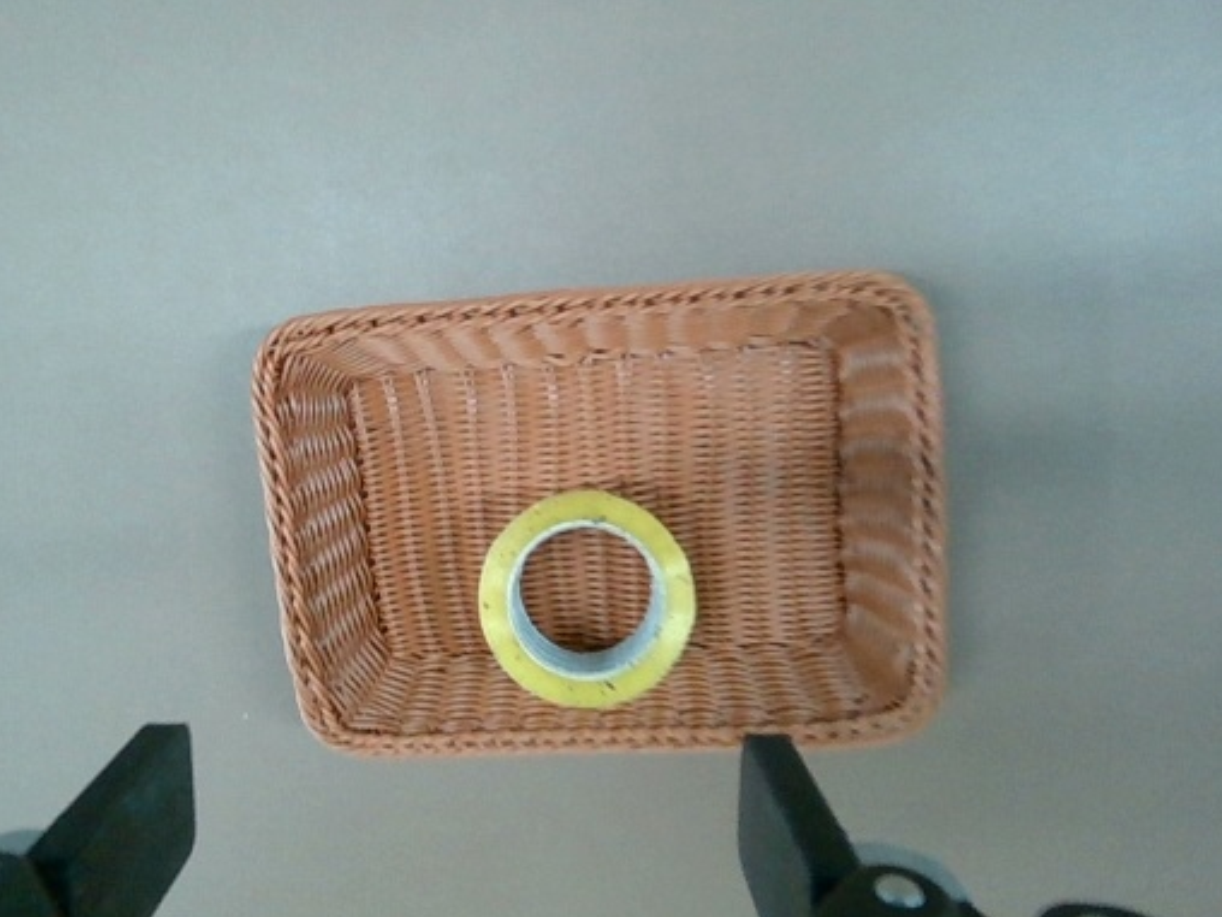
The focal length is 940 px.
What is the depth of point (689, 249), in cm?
51.7
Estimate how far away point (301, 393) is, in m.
0.51
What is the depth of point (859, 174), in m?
0.50
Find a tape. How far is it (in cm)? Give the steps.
Position in the image: (592, 679)
Edge pixels: (479, 599), (693, 599)
Apparent size = 693 - 479 = 214 px
True size ≈ 11.3 cm
Depth = focal length · true size / apparent size = 940 · 11.3 / 214 = 49.6 cm
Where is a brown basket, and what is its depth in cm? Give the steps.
Position in the image: (763, 410)
Edge pixels: (272, 541), (942, 502)
Apparent size = √((942 - 272)² + (541 - 502)²) = 671 px
True size ≈ 34.7 cm
Depth = focal length · true size / apparent size = 940 · 34.7 / 671 = 48.6 cm
